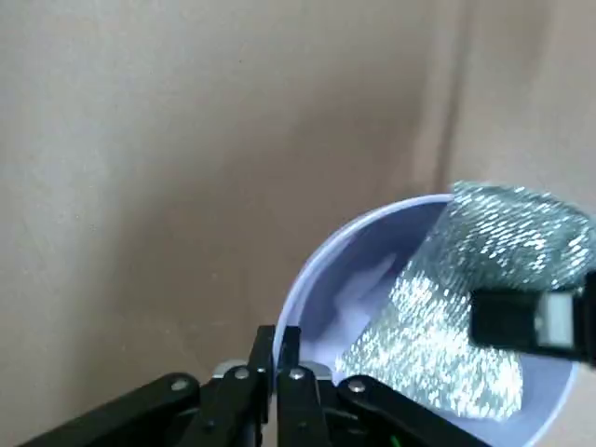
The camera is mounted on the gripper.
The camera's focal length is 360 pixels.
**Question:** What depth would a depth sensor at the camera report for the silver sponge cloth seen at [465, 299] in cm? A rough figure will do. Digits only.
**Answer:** 16

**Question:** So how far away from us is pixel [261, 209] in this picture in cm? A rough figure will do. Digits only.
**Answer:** 18

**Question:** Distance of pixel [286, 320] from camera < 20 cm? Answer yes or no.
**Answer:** yes

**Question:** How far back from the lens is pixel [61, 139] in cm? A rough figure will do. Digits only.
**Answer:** 16

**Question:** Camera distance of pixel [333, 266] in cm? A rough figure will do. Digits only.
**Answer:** 16

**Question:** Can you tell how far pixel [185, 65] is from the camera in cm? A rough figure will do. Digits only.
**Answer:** 17

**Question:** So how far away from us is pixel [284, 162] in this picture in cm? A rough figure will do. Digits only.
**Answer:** 18

